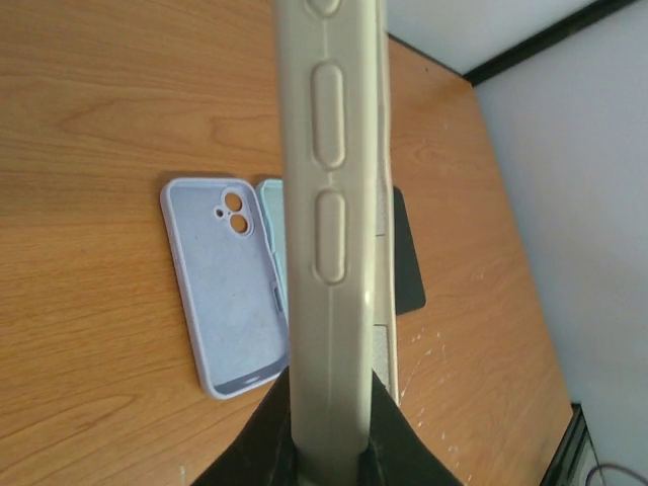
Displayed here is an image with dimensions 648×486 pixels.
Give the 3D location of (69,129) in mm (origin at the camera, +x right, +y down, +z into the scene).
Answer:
(-152, -69, 237)

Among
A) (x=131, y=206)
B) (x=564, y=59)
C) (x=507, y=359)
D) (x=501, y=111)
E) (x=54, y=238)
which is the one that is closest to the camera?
(x=54, y=238)

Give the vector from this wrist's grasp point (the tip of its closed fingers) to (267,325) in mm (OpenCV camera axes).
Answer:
(-41, 26, 203)

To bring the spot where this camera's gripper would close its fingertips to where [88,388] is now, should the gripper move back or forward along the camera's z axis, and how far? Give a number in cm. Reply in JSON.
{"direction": "forward", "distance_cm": 11.5}

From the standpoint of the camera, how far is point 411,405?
40.7cm

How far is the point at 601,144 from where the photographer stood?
2.418 feet

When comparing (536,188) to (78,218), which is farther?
(536,188)

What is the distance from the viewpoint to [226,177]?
313mm

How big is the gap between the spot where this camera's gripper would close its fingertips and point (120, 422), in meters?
0.18

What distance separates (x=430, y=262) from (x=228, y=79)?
0.33 m

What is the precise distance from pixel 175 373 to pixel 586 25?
2.962 feet

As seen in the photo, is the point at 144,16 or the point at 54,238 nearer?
the point at 54,238

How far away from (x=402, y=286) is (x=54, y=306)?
327 mm

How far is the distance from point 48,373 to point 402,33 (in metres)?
0.68

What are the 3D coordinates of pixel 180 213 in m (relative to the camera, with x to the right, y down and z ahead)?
(-0.096, -0.021, 0.272)

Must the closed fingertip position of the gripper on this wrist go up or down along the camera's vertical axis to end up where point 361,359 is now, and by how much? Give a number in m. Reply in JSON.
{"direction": "up", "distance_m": 0.019}

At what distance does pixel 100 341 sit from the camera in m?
0.22

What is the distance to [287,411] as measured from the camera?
0.07 m

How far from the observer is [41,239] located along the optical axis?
0.696 ft

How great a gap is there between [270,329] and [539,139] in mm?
753

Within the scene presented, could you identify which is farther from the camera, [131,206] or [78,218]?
[131,206]

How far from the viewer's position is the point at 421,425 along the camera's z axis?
16.18 inches

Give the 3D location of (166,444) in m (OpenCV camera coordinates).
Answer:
(-0.091, 0.118, 0.230)

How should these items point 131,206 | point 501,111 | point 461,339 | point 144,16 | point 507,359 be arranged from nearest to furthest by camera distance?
1. point 131,206
2. point 144,16
3. point 461,339
4. point 507,359
5. point 501,111

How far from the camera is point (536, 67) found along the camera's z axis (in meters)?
0.80

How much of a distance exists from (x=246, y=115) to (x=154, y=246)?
5.92 inches

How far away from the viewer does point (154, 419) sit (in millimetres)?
229
